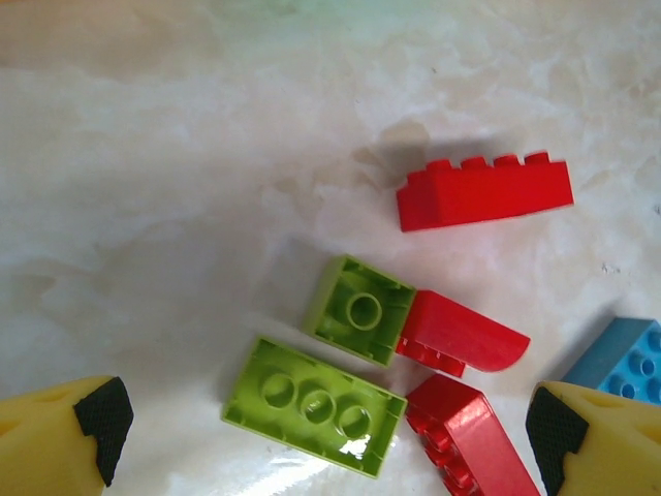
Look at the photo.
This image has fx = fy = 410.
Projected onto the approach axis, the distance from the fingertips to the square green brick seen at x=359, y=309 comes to 5.7 cm.
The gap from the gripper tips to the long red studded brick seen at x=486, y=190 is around 10.4 cm.
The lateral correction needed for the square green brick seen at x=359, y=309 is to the right.
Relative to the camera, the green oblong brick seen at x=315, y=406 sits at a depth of 15.2 cm.
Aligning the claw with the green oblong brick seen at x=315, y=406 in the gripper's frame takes 0.4 cm left and 4.7 cm down.
